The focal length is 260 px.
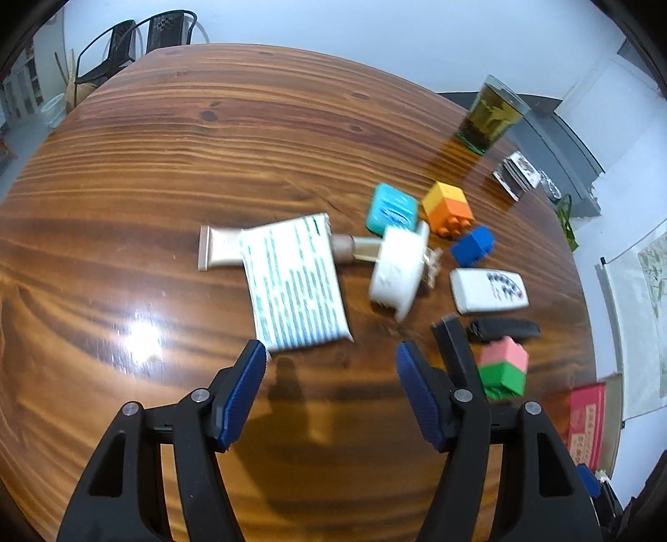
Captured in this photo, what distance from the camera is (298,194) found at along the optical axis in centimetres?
20.1

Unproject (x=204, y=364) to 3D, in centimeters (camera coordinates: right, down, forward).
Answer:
(-7.3, 5.1, 13.2)

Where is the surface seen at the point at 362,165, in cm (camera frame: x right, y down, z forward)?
(3.4, -11.4, 23.8)

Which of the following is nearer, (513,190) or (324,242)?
(324,242)

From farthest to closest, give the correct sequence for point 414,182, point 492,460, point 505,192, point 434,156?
point 505,192
point 434,156
point 414,182
point 492,460

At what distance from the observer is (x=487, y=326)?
0.548 ft

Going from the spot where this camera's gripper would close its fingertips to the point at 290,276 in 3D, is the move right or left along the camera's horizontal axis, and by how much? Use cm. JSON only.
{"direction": "left", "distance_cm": 2.1}

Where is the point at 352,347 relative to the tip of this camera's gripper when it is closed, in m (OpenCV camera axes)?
(0.016, 0.010, 0.030)

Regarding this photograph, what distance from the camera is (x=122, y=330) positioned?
0.12 metres

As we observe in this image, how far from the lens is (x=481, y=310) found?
188 mm

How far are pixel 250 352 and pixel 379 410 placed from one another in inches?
3.78

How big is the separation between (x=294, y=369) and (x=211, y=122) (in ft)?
0.84

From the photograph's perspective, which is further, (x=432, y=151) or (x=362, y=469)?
(x=432, y=151)

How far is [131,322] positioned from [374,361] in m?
0.16

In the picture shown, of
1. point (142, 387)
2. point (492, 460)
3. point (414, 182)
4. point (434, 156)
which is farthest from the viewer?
point (434, 156)

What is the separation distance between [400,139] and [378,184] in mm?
113

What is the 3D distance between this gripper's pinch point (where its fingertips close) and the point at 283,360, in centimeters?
3.4

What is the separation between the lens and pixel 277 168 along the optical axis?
0.21 m

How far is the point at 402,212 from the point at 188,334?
18.2 cm

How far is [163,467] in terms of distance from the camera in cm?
9.7

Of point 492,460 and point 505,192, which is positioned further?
point 505,192

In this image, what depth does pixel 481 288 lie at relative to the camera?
0.631ft

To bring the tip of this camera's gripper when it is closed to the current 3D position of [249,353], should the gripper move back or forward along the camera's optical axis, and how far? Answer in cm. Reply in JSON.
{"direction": "back", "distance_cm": 2.9}

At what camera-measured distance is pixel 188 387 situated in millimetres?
124

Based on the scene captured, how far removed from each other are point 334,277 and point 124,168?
0.23 m

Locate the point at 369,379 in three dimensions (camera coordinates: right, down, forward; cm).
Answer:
(2.7, 6.5, 15.4)

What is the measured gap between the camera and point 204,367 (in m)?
0.13
